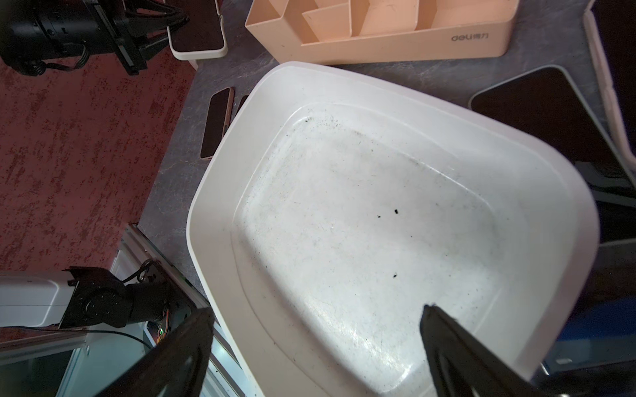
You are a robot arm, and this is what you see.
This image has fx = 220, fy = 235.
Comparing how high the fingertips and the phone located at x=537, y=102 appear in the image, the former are lower.
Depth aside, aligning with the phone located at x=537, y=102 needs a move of 8 in right and 3 in up.
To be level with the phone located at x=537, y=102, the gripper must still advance 6 in.
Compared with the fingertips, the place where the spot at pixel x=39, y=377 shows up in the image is lower.
